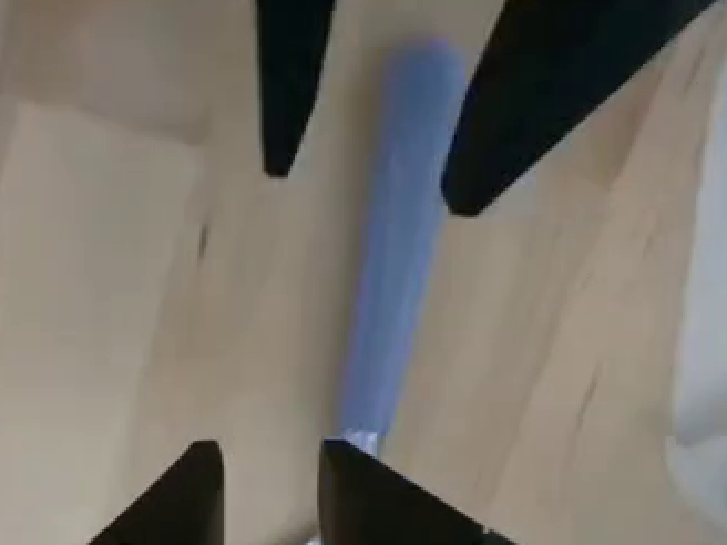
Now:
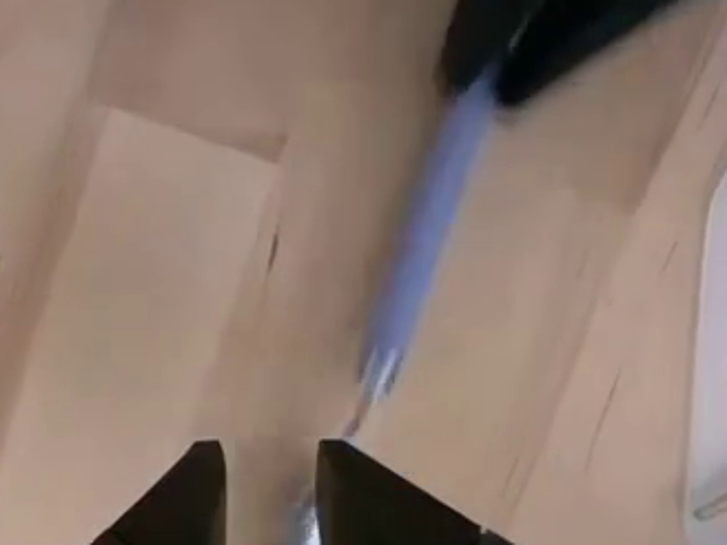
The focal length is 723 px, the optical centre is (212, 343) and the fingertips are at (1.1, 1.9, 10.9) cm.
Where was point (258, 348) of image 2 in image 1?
[195, 341]
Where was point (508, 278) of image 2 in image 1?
[470, 258]
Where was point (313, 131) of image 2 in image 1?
[237, 114]
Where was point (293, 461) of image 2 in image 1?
[245, 451]
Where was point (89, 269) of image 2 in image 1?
[12, 266]
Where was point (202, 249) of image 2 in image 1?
[128, 240]
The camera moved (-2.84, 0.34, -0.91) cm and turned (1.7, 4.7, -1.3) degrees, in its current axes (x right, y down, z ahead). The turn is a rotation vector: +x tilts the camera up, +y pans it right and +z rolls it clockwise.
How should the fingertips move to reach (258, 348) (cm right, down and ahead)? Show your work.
Same point in image 1: (195, 341)
Lens distortion: small
With the camera's turn undone = (195, 341) rotated by (-1.7, -4.7, 1.3) degrees = (135, 361)
Parallax in x = 135 − 258 = -123 px
Pixels from centre = 135 − 212 = -77 px
Depth = (focal length × move right − pixels from centre × move ahead) ÷ parallax = (723 × (-2.84) − (-77) × (-0.91)) ÷ (-123) = (-2053.32 − 70.07) ÷ (-123) = -2123.39 ÷ (-123) = 17.3 cm
Right of the camera = (x − centre x) × depth ÷ focal length = (258 − 212) × 17.3 ÷ 723 = 1.1 cm
Down from the camera = (y − centre y) × depth ÷ focal length = (348 − 343) × 17.3 ÷ 723 = 0.1 cm
From the fingertips = (right, down, depth) − fingertips = (1.1, 0.1, 17.3) − (1.1, 1.9, 10.9) = (0.0, -1.8, 6.4) cm
Is that point where the fingertips would close? no
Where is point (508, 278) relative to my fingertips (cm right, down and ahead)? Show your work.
Same point in image 1: (470, 258)
Lens distortion: small
With the camera's turn undone = (470, 258) rotated by (-1.7, -4.7, 1.3) degrees = (406, 287)
Parallax in x = 406 − 508 = -102 px
Pixels from centre = 406 − 212 = 194 px
Depth = (focal length × move right − pixels from centre × move ahead) ÷ parallax = (723 × (-2.84) − 194 × (-0.91)) ÷ (-102) = (-2053.32 − (-176.54)) ÷ (-102) = -1876.78 ÷ (-102) = 18.4 cm
Right of the camera = (x − centre x) × depth ÷ focal length = (508 − 212) × 18.4 ÷ 723 = 7.5 cm
Down from the camera = (y − centre y) × depth ÷ focal length = (278 − 343) × 18.4 ÷ 723 = -1.7 cm
From the fingertips = (right, down, depth) − fingertips = (7.5, -1.7, 18.4) − (1.1, 1.9, 10.9) = (6.4, -3.6, 7.5) cm
Is that point where the fingertips would close? no
